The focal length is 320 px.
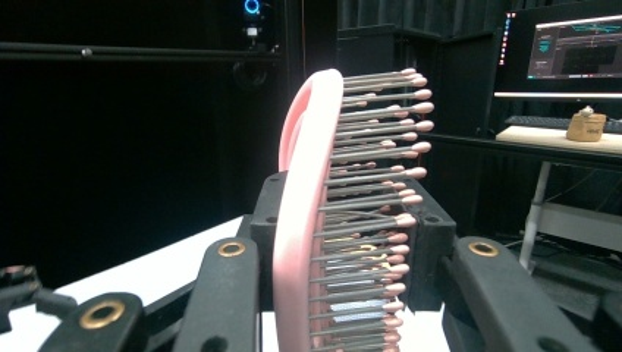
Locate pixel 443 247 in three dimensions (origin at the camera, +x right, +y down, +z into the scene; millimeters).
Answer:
(32, 17, 76)

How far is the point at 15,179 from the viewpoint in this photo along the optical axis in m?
0.922

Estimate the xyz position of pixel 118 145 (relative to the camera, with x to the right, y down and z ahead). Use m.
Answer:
(-0.667, -0.104, 1.100)

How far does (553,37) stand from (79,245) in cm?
190.7

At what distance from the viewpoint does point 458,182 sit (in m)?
1.680

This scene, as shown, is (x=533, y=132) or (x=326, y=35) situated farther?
(x=326, y=35)

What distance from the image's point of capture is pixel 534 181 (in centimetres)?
167.2

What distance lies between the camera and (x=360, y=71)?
152.5 centimetres

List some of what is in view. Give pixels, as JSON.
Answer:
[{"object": "brush", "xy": [323, 220]}]

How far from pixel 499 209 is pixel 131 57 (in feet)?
6.272

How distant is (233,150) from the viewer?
146.6cm

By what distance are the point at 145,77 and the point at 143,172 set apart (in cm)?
34.5

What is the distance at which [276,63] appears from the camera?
4.693 ft

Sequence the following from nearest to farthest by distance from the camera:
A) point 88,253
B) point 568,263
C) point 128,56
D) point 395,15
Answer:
1. point 128,56
2. point 88,253
3. point 568,263
4. point 395,15

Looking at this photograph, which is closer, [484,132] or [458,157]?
[484,132]

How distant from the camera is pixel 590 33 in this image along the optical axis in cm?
116.3

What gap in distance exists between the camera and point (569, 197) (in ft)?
5.121

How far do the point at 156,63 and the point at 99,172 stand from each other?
1.396 ft
